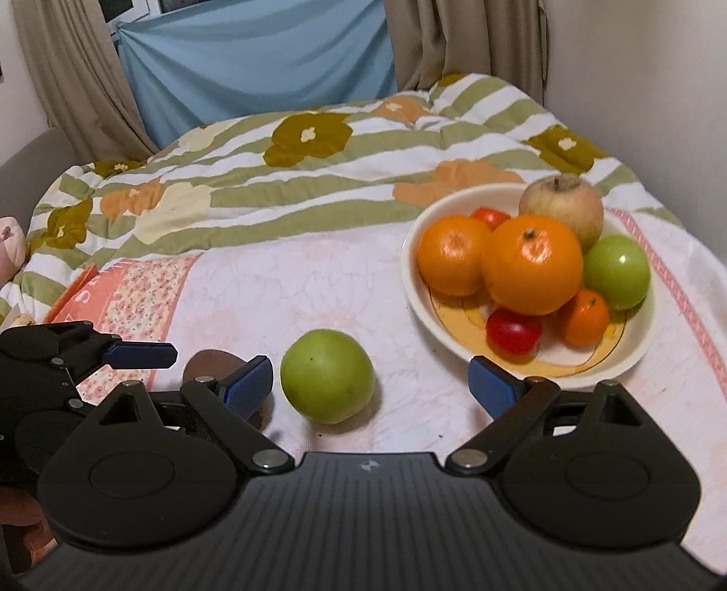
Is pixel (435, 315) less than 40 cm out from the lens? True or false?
True.
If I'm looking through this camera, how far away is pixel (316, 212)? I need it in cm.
65.1 cm.
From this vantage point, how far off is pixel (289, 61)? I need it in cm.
114.9 cm.
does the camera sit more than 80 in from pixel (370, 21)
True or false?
False.
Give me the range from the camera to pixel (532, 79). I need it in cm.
107.3 cm.
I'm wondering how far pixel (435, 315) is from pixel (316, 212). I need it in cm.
48.1 cm.
